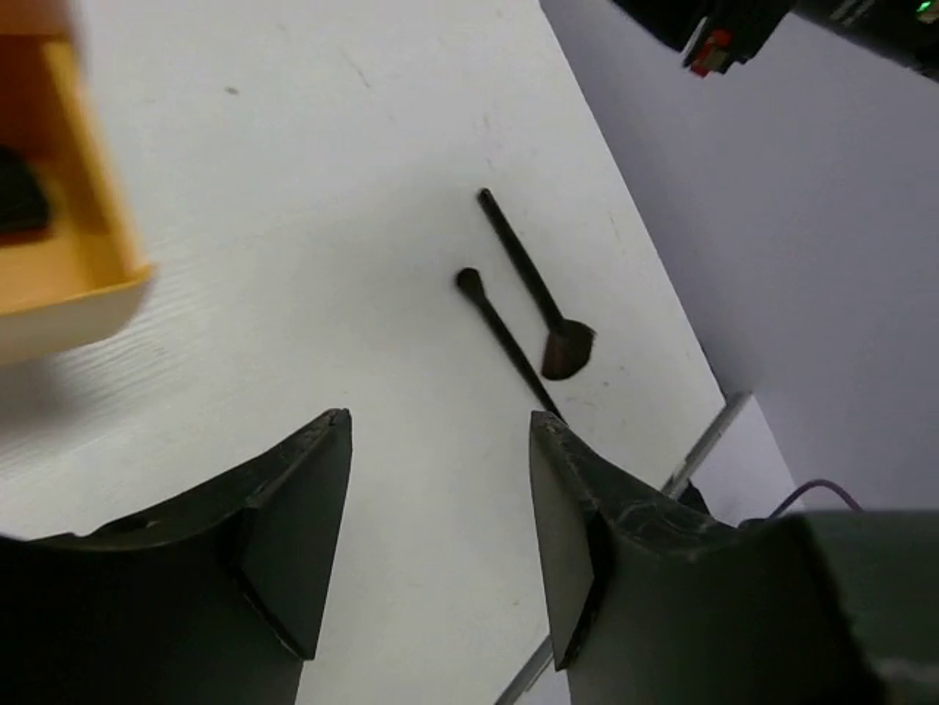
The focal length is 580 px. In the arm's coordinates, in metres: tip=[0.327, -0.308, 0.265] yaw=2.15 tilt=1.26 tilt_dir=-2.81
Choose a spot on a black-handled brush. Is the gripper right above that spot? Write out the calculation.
Black-handled brush: pixel (568, 345)
Where the gripper would land: (198, 480)
Error right in the picture ≈ 0.302 m
Error up in the picture ≈ 0.139 m
Picture right, in the arm's axes = (cos(yaw), sin(yaw)) = (cos(2.15), sin(2.15)) = (-0.547, 0.837)
Picture up, in the arm's axes = (-sin(yaw), cos(yaw)) = (-0.837, -0.547)
Move = error right × picture right + error up × picture up = 0.302 × (-0.547, 0.837) + 0.139 × (-0.837, -0.547) = (-0.282, 0.177) m
Goal = tip + move = (0.327, -0.308) + (-0.282, 0.177) = (0.045, -0.131) m
Length of the move = √((-0.282)² + 0.177²) = 0.333 m
Lined up (within 0.02 m)? 0.333 ≥ 0.02, so no
